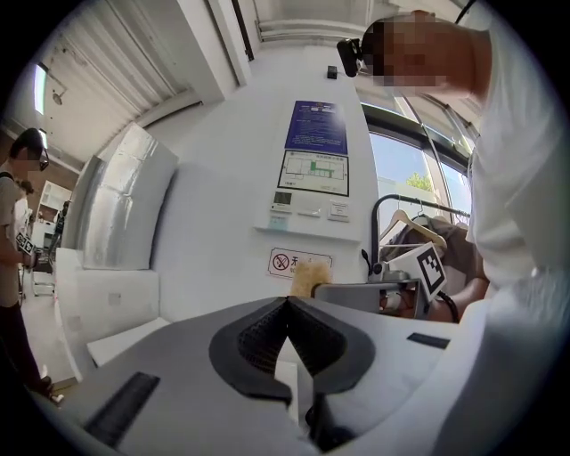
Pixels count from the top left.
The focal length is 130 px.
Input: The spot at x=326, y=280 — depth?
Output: 156 millimeters
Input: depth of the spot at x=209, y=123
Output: 767 millimeters
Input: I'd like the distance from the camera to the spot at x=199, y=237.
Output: 578 millimeters
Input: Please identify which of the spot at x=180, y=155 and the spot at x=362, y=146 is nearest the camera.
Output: The spot at x=362, y=146
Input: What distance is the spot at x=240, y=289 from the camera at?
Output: 515 millimeters
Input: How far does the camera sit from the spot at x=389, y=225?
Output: 514 millimeters
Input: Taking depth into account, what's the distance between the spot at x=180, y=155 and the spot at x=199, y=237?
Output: 656 millimeters
